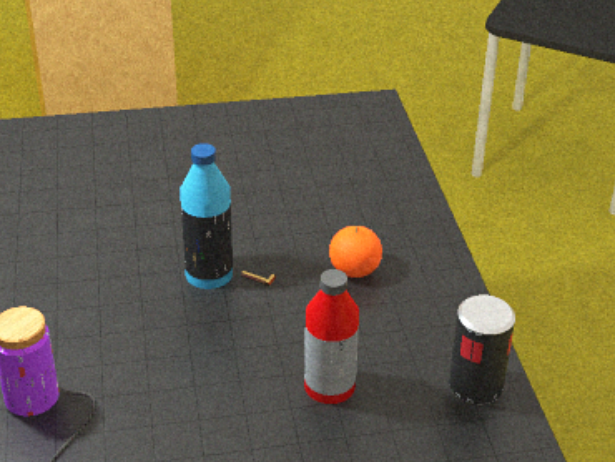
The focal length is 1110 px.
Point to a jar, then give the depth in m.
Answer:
(25, 361), 1.247 m

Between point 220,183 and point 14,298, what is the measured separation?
31.6 cm

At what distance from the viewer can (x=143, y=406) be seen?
4.332 feet

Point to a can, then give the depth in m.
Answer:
(481,349), 1.268 m

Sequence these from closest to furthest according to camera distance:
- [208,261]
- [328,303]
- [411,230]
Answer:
1. [328,303]
2. [208,261]
3. [411,230]

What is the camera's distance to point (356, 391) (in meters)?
1.343

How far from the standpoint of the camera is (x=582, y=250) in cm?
276.3

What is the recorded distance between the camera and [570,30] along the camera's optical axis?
8.870 feet

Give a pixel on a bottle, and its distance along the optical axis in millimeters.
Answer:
(331, 341), 1263 millimeters

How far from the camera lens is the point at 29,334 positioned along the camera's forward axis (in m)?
1.236

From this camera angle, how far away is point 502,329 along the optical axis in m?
1.256

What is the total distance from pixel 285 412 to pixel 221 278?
0.794 feet

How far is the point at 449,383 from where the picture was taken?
1345 mm

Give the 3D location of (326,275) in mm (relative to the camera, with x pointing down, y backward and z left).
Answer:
(49, -1249, -21)

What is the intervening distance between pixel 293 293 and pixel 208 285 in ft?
0.370

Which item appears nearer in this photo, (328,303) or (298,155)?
(328,303)

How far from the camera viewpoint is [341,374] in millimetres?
1299

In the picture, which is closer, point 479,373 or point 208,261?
point 479,373

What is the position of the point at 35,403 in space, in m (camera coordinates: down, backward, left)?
(0.197, -1.289, 0.311)

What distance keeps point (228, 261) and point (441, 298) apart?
286mm
